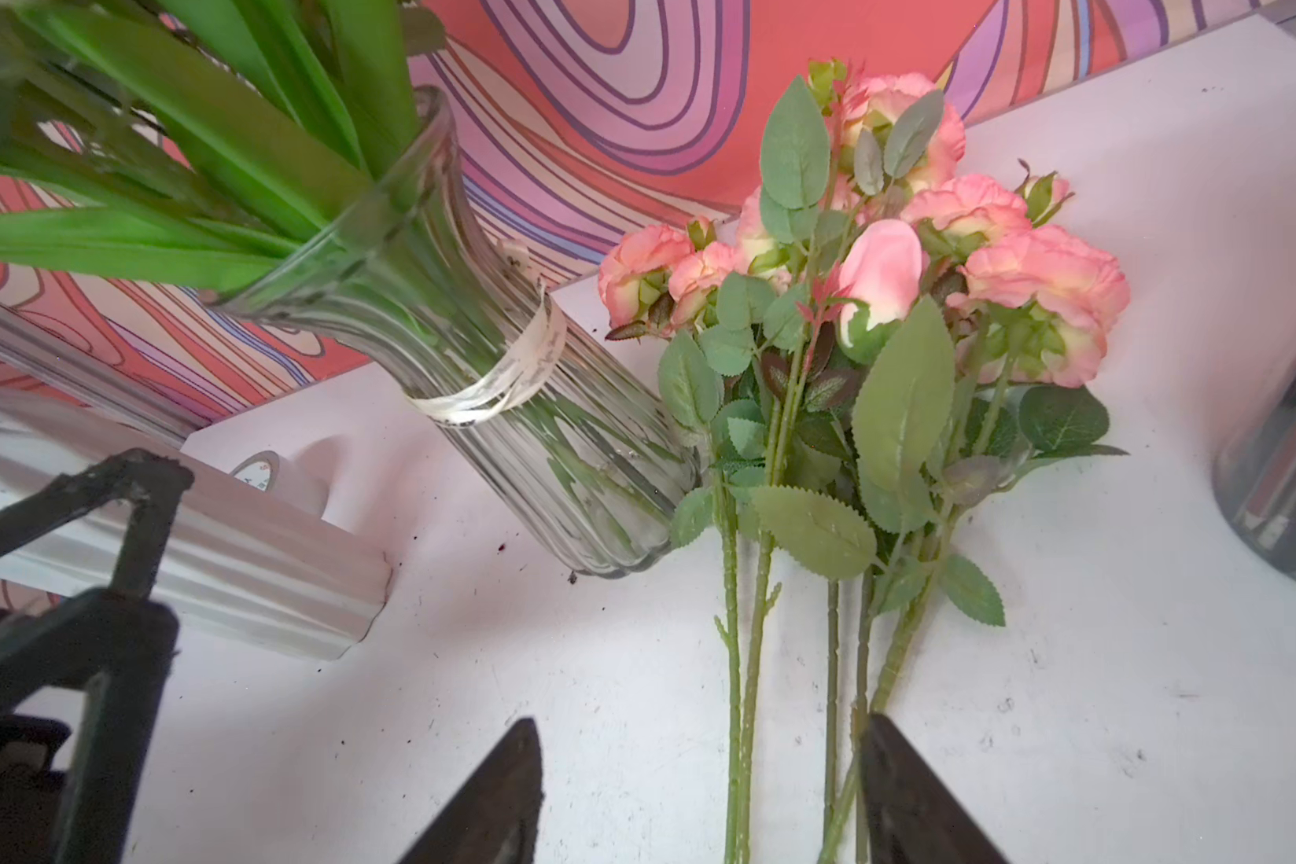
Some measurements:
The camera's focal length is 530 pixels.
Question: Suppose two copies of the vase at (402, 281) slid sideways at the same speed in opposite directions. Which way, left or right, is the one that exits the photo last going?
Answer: Right.

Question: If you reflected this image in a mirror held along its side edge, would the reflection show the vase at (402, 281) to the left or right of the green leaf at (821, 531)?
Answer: Right.

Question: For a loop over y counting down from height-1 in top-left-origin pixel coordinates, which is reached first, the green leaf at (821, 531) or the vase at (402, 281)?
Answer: The green leaf.

